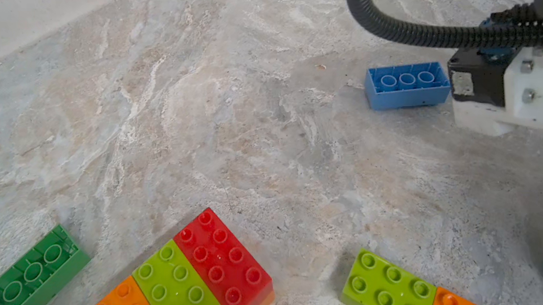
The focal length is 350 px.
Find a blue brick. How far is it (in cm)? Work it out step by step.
Location: (429, 93)
Edge pixels: (405, 65), (409, 106)
Size in the image = √((409 - 405)² + (106 - 65)²) = 41 px
Physical size ≈ 3.8 cm
Distance from the camera = focal length × physical size / size in the image = 350 × 3.8 / 41 = 32.4 cm
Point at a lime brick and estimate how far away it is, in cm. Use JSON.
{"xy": [384, 290], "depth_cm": 21.2}
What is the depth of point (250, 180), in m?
0.292
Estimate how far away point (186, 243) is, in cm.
22.5
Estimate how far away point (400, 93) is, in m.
0.301
